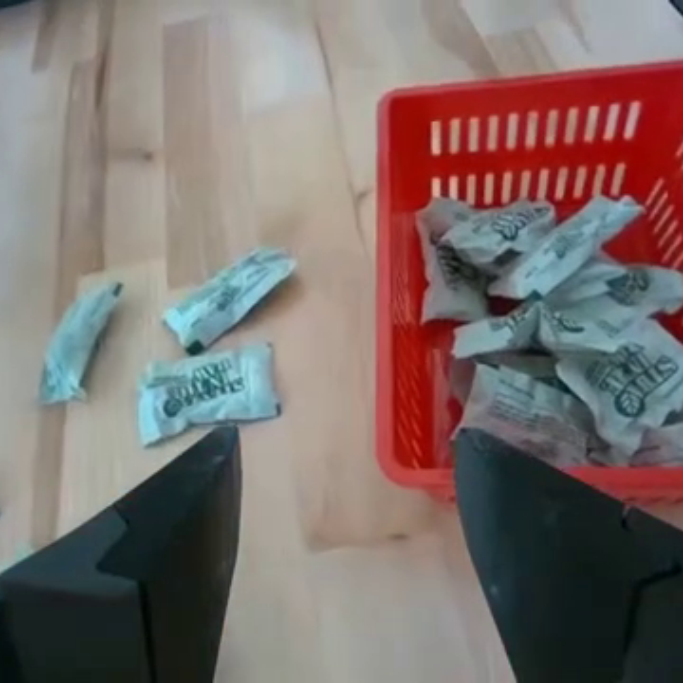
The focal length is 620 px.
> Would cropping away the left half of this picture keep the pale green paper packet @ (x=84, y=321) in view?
no
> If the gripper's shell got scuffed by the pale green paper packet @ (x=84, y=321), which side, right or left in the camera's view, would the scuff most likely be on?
left
